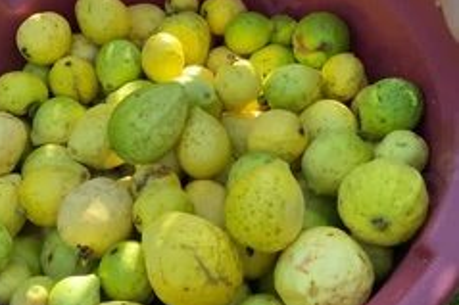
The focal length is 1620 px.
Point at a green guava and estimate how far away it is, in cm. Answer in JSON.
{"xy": [383, 202], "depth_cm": 123.9}
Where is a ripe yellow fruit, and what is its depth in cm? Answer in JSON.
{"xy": [191, 263], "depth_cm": 122.6}
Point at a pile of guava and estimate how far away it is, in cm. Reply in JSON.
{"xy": [185, 183], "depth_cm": 141.5}
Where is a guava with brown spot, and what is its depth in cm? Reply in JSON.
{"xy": [323, 277], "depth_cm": 121.4}
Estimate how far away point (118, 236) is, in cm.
133.1
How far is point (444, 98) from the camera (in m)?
1.309
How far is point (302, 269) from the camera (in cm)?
124.1
